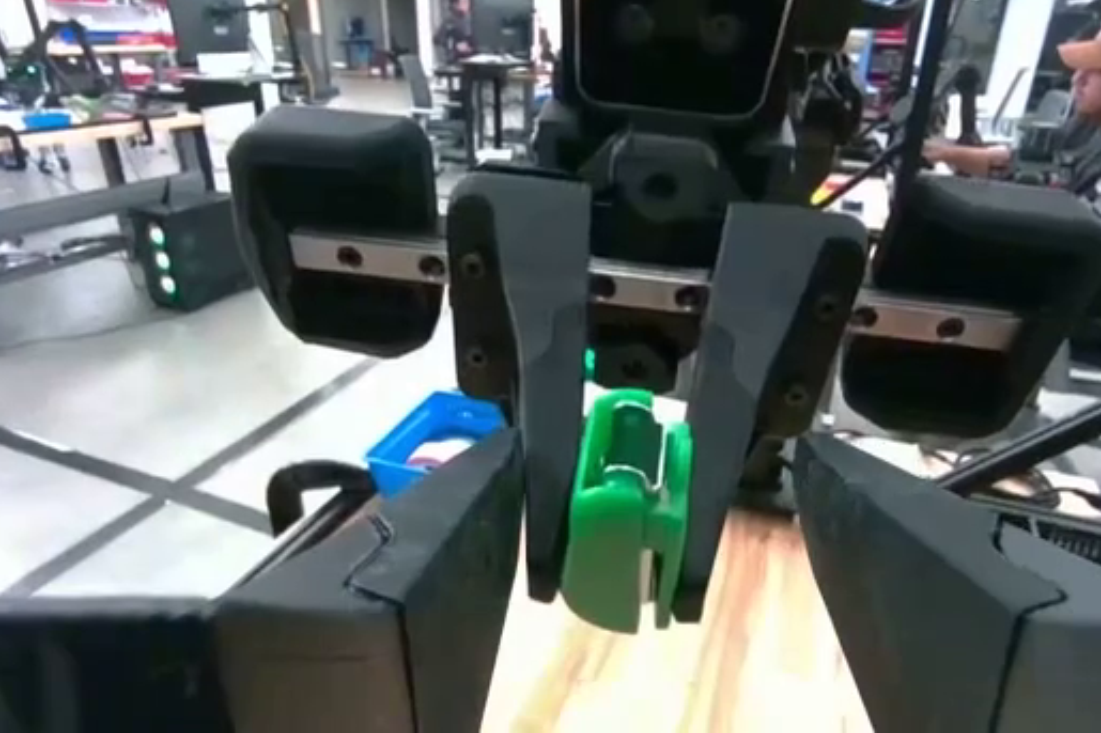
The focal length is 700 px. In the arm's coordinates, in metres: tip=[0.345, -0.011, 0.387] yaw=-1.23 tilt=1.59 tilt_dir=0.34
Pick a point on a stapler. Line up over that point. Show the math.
Stapler: pixel (623, 507)
Spot straight below the gripper: (663, 476)
Gap right in the picture ≈ -0.007 m
Gap up in the picture ≈ -0.014 m
Picture right, in the arm's axes = (cos(yaw), sin(yaw)) = (cos(-1.23), sin(-1.23)) = (0.334, -0.942)
Picture up, in the arm's axes = (-sin(yaw), cos(yaw)) = (0.942, 0.334)
Move = gap right × picture right + gap up × picture up = -0.007 × (0.334, -0.942) + (-0.014) × (0.942, 0.334) = (-0.016, 0.002) m
Goal = tip + move = (0.345, -0.011) + (-0.016, 0.002) = (0.329, -0.009) m
Length of the move = √((-0.016)² + 0.002²) = 0.016 m
Lined up already (within 0.02 m)? 0.016 < 0.02, so yes
